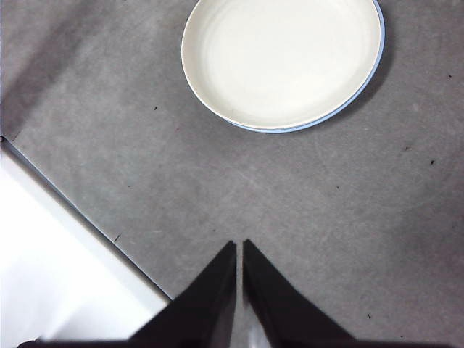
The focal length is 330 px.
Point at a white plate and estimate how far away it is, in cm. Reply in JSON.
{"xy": [274, 65], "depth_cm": 35.9}
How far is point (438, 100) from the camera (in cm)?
30.9
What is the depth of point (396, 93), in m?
0.32
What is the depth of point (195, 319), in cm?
7.3
